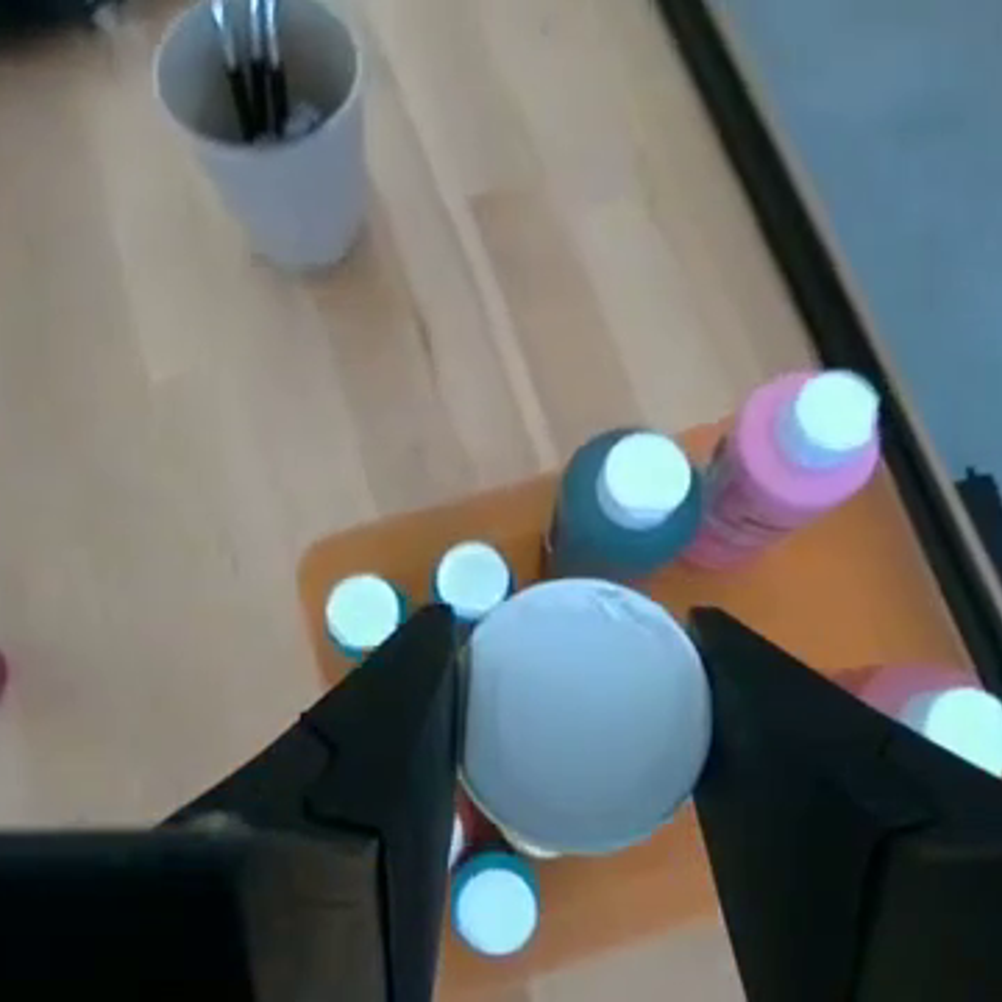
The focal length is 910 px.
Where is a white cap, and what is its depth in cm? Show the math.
Pixel: (580, 708)
Edges: (584, 580), (584, 855)
Span in the image = 855 - 580 = 275 px
Real span ≈ 2.8 cm
Distance from the camera = focal length × real span / span in the image = 910 × 2.8 / 275 = 9.3 cm
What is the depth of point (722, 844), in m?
0.09
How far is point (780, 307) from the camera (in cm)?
48.2
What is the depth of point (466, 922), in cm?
30.6
